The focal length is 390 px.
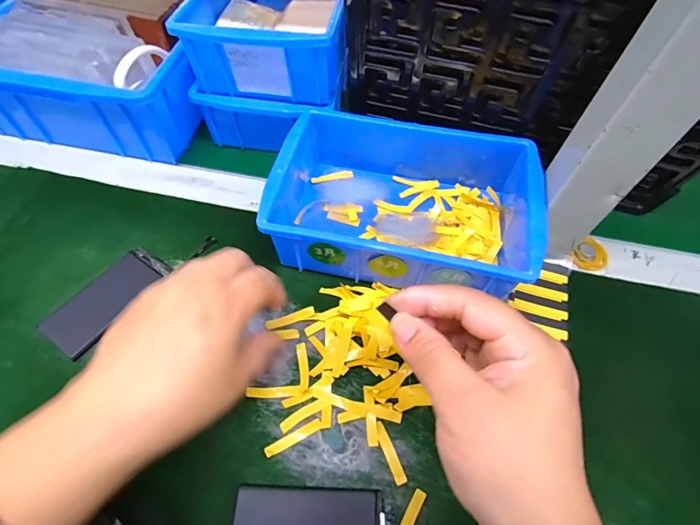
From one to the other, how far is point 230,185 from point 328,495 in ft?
0.91

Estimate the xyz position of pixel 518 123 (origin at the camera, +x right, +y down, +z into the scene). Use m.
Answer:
(0.136, -0.112, 0.312)

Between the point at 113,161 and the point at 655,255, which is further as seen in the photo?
the point at 113,161

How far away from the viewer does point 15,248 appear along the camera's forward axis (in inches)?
12.67

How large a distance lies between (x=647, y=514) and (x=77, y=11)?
615 mm

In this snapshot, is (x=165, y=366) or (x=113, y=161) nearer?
(x=165, y=366)

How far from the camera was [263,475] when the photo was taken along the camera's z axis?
24.3cm

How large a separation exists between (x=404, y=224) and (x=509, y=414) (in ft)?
0.70

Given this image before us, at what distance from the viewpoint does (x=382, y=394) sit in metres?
0.26

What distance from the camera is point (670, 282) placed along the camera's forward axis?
1.065 feet

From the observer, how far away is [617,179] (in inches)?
9.70

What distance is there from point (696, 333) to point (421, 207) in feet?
0.96

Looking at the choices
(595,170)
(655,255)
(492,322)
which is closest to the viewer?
(492,322)

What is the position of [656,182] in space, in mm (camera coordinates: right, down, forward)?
(266, -69, 337)

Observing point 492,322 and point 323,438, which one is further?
point 323,438

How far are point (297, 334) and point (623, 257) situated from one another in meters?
0.29

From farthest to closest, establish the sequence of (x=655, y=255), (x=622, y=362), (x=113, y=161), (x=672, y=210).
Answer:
(x=672, y=210)
(x=622, y=362)
(x=113, y=161)
(x=655, y=255)

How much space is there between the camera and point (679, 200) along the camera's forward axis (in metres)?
0.93

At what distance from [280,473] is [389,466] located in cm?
6.9

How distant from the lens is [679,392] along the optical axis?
0.35 metres

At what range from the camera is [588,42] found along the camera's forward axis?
247 millimetres

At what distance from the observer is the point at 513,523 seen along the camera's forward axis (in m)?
0.14

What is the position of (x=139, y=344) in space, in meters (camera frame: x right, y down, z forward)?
(-0.102, 0.040, 0.188)
